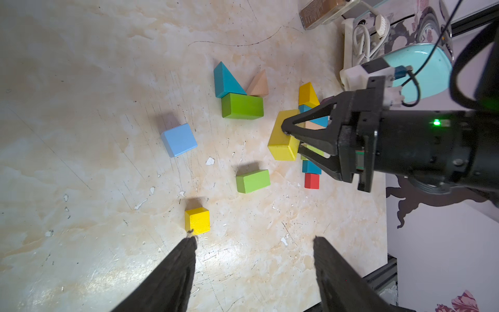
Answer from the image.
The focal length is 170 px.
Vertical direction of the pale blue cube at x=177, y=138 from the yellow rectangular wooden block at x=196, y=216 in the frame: up
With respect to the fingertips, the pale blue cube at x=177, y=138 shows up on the left side of the frame.
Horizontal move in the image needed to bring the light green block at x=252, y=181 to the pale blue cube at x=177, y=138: left.
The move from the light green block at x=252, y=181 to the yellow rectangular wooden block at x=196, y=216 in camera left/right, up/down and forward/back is 70 millimetres left, 32 millimetres down and 52 millimetres back.
